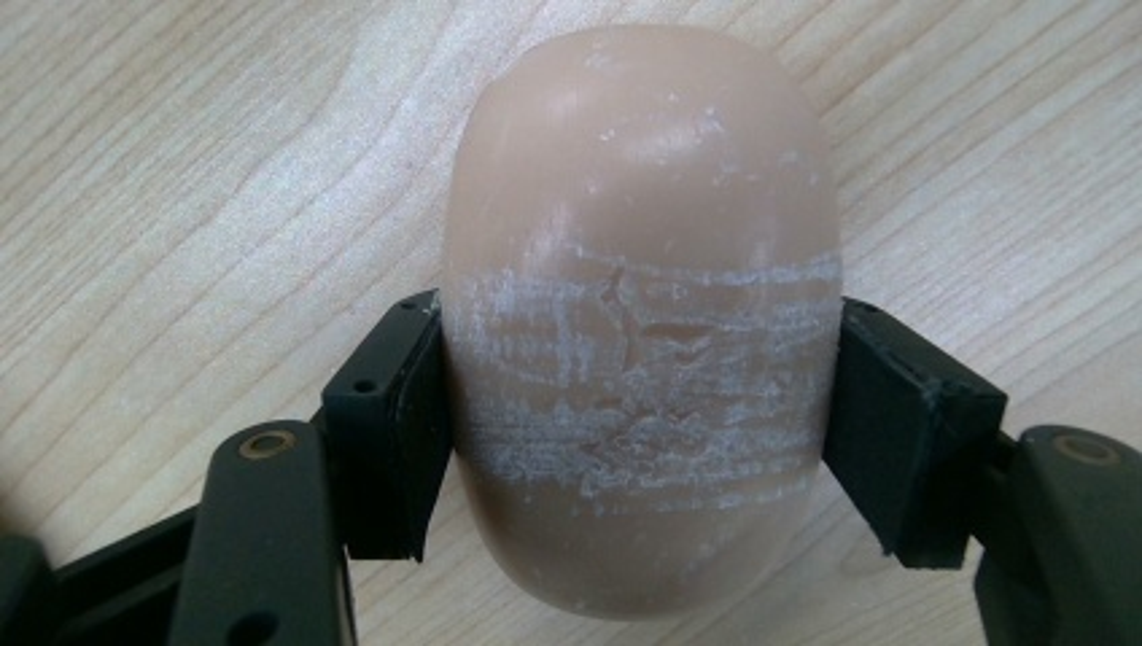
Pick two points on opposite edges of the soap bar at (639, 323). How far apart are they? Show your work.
Physical span ~ 4.9 cm
Endpoints: (445, 323), (836, 323)
Span in pixels = 836 - 445 = 391 px
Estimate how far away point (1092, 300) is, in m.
0.099
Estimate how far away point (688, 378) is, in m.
0.067
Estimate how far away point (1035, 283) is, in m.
0.098
